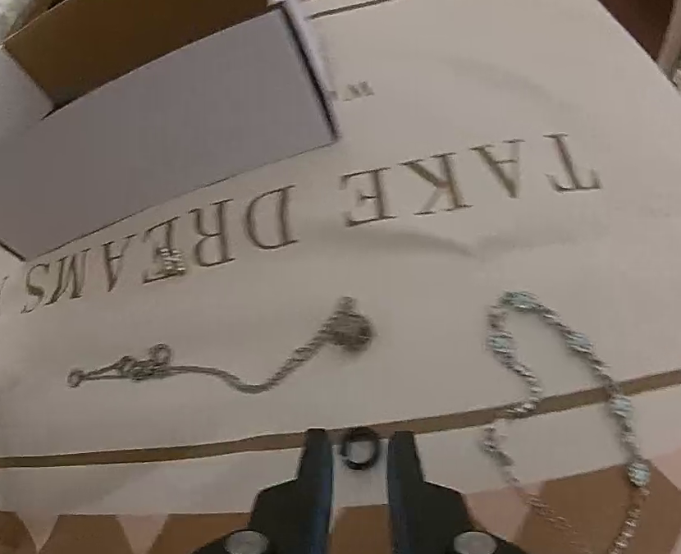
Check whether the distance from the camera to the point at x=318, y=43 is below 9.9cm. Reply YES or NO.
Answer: NO.
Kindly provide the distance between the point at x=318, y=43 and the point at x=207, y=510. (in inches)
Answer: 8.7in.
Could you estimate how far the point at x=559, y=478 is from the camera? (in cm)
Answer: 12.9cm.
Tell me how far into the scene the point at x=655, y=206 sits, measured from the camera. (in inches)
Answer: 6.2in.
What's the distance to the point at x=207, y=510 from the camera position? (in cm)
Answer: 15.2cm.
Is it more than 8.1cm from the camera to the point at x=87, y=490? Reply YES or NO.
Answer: YES.
